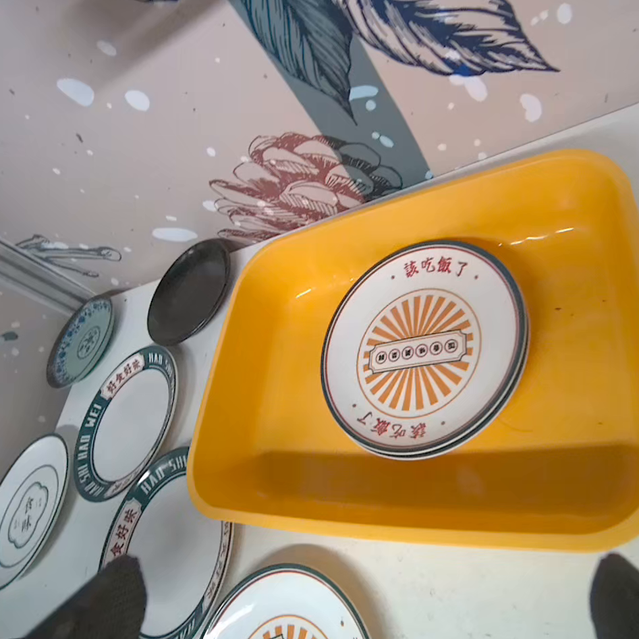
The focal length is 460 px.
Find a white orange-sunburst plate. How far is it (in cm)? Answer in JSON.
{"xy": [426, 339], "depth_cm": 37.6}
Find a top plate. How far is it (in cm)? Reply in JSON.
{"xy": [89, 328], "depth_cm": 73.0}
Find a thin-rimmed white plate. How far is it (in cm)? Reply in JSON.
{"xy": [179, 544], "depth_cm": 44.6}
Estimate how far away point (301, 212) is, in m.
0.575
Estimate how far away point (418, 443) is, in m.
0.329
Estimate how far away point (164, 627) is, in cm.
41.0
